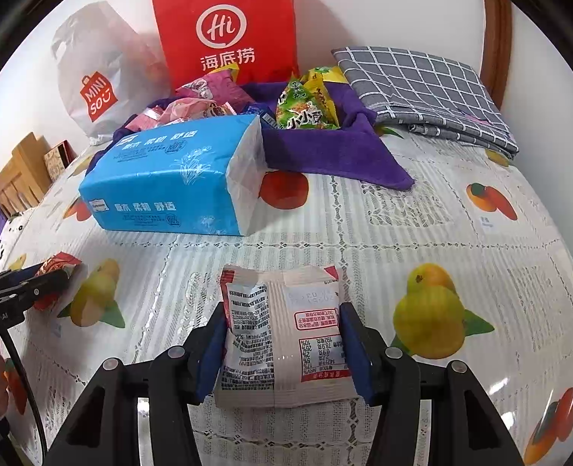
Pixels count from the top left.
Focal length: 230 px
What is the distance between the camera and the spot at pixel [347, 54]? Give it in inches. ~13 inches
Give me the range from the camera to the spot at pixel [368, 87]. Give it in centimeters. ~27 centimeters
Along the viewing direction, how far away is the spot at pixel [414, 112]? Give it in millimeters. ~244 millimeters
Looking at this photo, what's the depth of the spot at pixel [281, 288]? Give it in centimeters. ~11 centimeters
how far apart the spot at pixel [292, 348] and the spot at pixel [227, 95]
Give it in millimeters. ~319 millimeters
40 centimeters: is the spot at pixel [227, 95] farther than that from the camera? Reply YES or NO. NO
